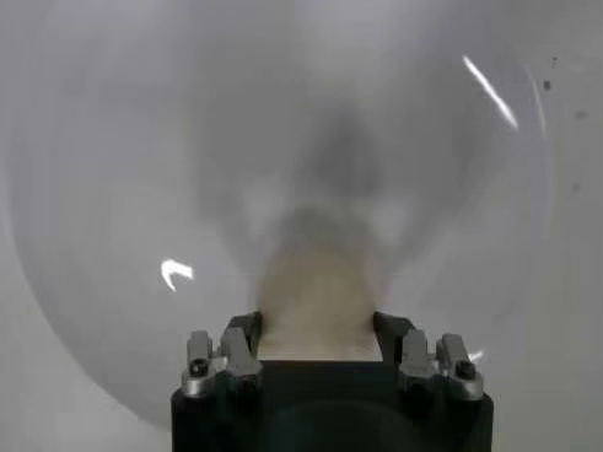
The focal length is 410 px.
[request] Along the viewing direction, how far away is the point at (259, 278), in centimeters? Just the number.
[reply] 25.5
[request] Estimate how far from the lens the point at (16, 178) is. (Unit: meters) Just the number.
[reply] 0.223
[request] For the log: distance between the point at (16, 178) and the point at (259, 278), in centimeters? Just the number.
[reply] 14.7
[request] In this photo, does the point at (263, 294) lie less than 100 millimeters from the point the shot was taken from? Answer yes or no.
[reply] no
